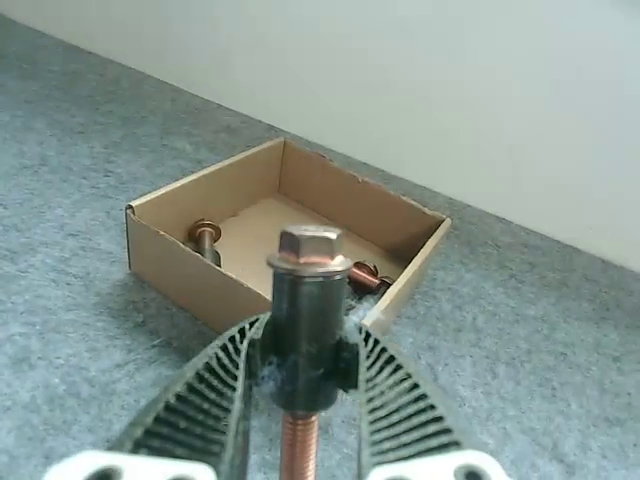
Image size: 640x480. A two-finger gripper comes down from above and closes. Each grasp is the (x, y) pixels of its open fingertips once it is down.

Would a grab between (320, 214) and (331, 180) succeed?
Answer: Yes

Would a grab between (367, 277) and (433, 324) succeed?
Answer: Yes

